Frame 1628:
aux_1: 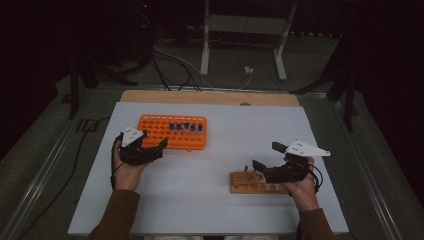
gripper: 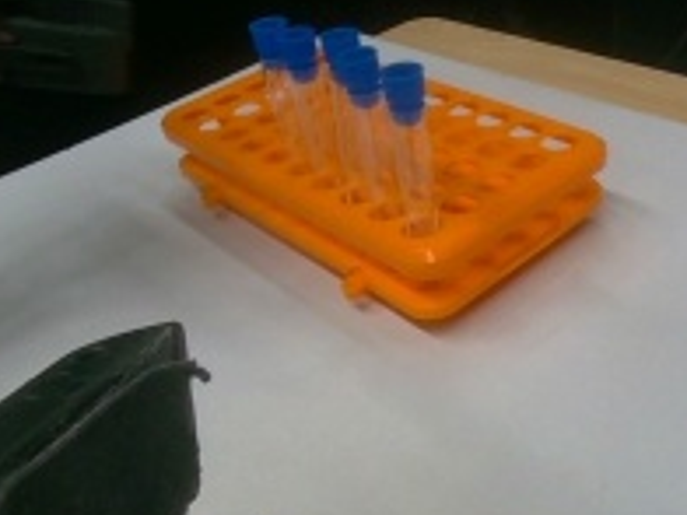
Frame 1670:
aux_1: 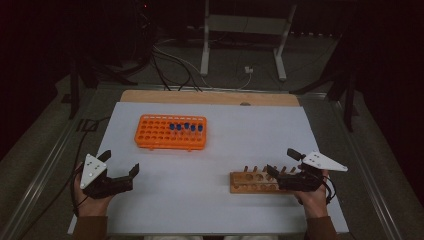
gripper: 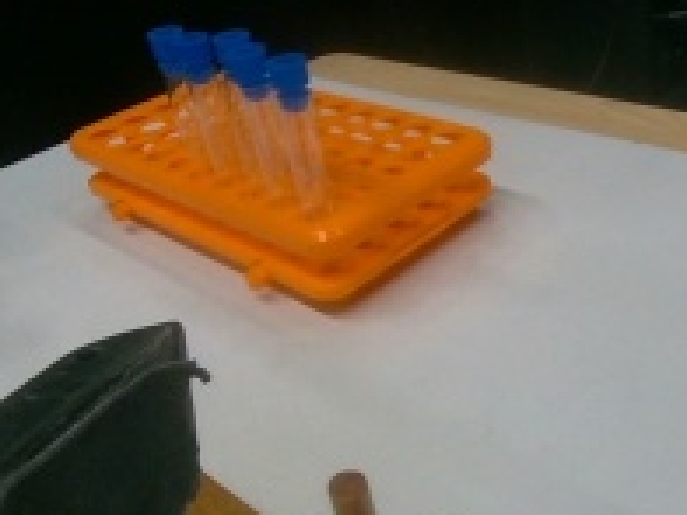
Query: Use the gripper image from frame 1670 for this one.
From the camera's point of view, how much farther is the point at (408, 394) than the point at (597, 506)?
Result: Around 2.7 inches deeper.
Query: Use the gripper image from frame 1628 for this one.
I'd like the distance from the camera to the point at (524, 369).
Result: Somewhere near 12.1 inches.
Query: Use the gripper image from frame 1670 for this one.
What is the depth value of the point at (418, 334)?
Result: It's 13.4 inches away.
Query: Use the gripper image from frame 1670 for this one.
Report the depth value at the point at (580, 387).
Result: The depth is 11.4 inches.
